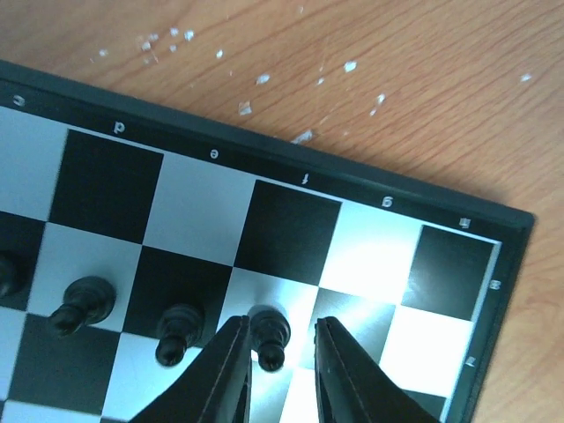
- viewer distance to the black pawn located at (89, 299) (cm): 11
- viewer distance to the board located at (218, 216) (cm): 12
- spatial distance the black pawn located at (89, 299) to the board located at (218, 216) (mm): 47
